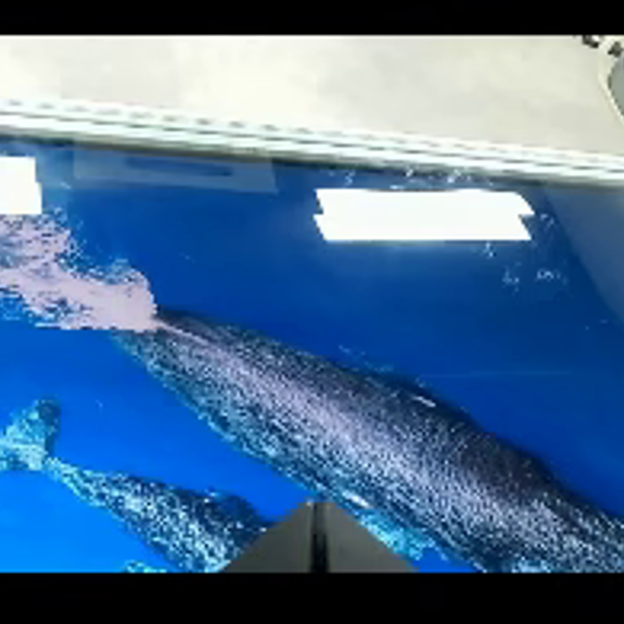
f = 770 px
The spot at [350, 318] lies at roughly 74.1 cm from the camera.
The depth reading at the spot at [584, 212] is 93.4 cm.
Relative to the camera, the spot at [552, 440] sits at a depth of 72.6 cm.
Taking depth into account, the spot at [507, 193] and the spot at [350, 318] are 29.8 cm apart.
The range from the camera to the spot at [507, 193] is 91.4 cm.
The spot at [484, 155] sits 94.3 cm from the camera.
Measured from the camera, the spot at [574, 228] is 91.2 cm away.
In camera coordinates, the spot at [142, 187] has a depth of 75.8 cm.
